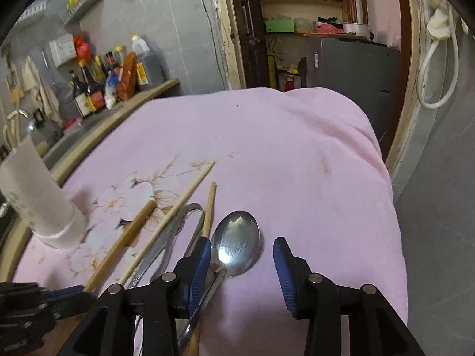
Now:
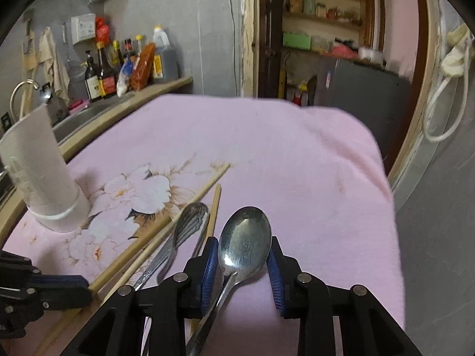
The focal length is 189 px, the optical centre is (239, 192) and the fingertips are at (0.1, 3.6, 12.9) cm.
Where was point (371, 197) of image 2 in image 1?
[363, 174]
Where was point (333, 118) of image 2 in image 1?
[316, 97]
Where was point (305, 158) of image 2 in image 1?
[288, 143]
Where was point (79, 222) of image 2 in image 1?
[78, 237]
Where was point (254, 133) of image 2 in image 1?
[235, 126]
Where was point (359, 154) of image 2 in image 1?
[346, 130]
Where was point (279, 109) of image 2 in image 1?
[260, 97]
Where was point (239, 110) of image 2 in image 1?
[220, 105]
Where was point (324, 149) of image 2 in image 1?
[308, 131]
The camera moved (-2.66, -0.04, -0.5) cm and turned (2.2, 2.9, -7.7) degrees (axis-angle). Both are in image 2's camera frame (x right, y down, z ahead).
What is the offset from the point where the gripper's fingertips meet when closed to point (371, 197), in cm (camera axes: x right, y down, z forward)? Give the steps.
Match in image 1: (363, 174)
Lens distortion: too large to triangulate
Depth ≈ 16.5 cm
Right of the camera ≈ 14.1 cm
Down from the camera ≈ 0.5 cm
Offset = (right, down, depth) − fingertips = (14.1, 0.5, 16.5) − (0.1, 3.6, 12.9) = (14.0, -3.1, 3.6) cm
Between the fingers? no
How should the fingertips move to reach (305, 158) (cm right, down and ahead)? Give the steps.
Match in image 1: (288, 143)
Lens distortion: small
With the camera's turn undone = (288, 143) rotated by (-2.2, -2.9, 7.7) degrees = (283, 157)
Parallax in x = 283 − 305 = -22 px
Pixels from centre = 283 − 239 = 44 px
Depth = (focal length × move right − pixels from centre × move ahead) / parallax = (189 × (-2.66) − 44 × (-0.5)) / (-22) = (-502.74 − (-22)) / (-22) = -480.74 / (-22) = 21.9 cm
Right of the camera ≈ 8.1 cm
Down from the camera ≈ -4.2 cm
Offset = (right, down, depth) − fingertips = (8.1, -4.2, 21.9) − (0.1, 3.6, 12.9) = (8.0, -7.8, 9.0) cm
Between the fingers? no
